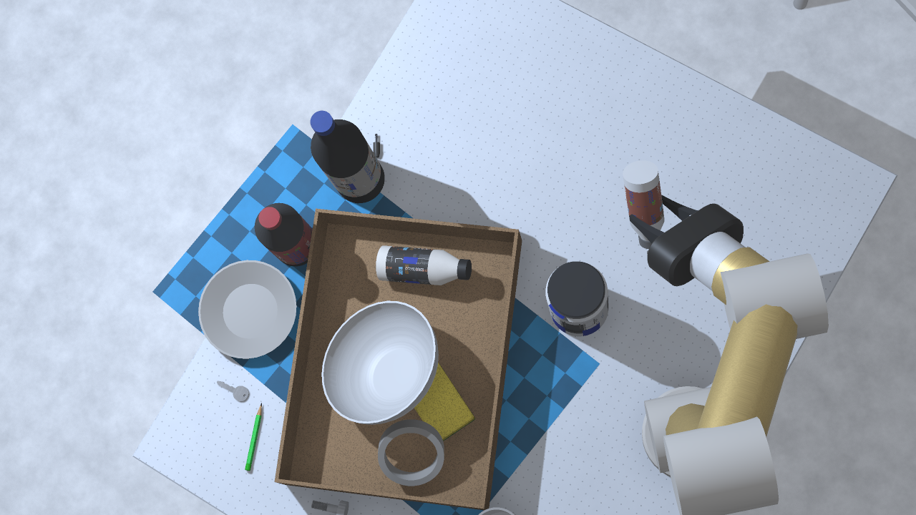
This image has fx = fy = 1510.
[INFO] breadth of the plate at (247, 309) (meters): 0.15
[INFO] Distance (the bolt at (331, 507), the plate at (247, 309)) (meters): 0.33
[INFO] the plate at (247, 309) range from camera (meters): 2.26
